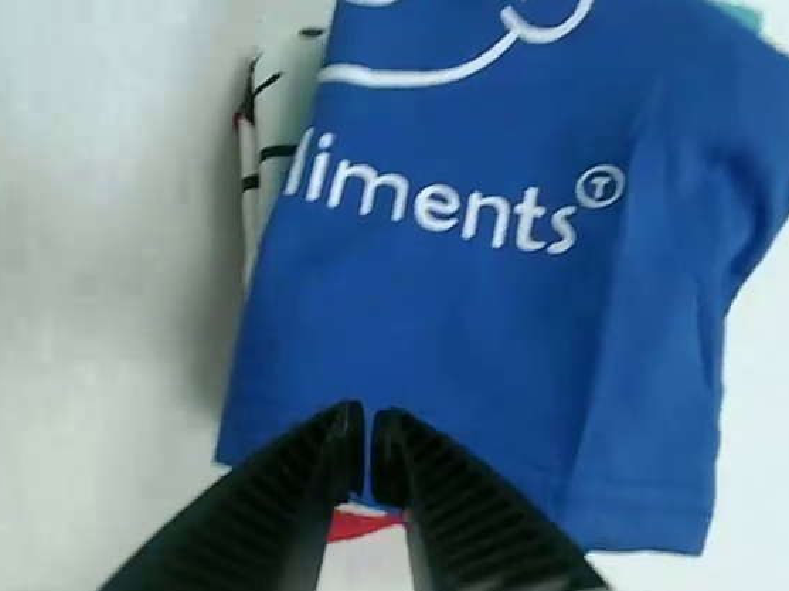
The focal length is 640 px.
the white letter seen at (436, 204) - width = 1.4 cm
